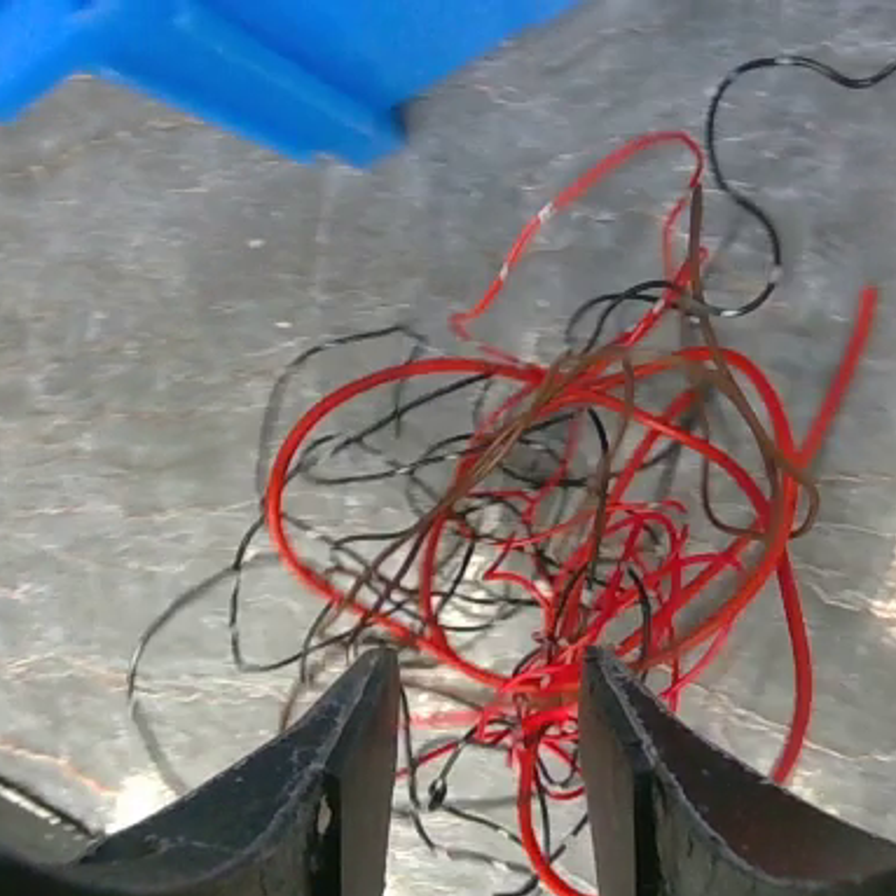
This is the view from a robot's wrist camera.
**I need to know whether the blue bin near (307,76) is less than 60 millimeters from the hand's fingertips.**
no

